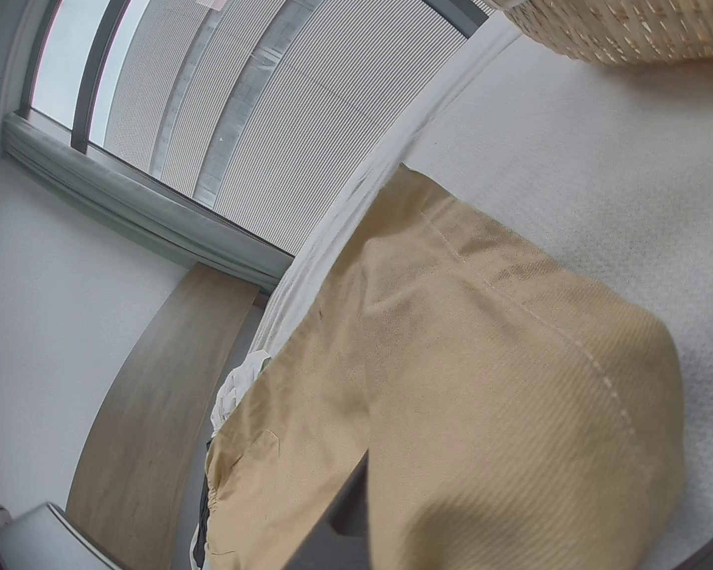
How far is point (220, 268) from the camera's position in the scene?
1.328 metres

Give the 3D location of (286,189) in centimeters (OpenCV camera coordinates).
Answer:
(-33.5, -44.6, 118.8)

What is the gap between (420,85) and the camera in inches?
34.28

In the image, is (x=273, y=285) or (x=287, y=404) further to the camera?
(x=273, y=285)

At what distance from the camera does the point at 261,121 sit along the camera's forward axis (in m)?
1.012

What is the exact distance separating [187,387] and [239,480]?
0.890m

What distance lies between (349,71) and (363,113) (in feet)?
0.615

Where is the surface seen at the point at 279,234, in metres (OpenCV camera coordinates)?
(-0.398, -0.263, 1.327)

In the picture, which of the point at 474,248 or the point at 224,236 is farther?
the point at 224,236

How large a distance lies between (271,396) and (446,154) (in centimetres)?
27.2

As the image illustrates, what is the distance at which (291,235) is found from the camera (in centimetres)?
132.1

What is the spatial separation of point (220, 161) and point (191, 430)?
1153 mm

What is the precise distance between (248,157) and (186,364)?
36.64 inches

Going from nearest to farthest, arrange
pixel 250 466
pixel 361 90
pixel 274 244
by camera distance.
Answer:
pixel 250 466
pixel 361 90
pixel 274 244

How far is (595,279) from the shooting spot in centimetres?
5.5

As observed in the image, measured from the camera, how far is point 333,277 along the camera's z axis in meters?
0.194

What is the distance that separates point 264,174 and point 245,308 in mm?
661

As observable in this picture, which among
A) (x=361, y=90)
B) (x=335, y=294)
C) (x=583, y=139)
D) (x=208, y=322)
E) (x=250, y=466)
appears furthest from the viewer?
(x=208, y=322)

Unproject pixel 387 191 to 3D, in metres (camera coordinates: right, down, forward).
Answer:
(0.019, -0.060, 0.160)

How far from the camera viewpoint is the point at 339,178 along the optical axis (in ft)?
3.703

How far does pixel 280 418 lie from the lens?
20.6 centimetres

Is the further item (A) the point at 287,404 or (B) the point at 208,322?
(B) the point at 208,322

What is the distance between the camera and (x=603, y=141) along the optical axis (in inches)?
2.54
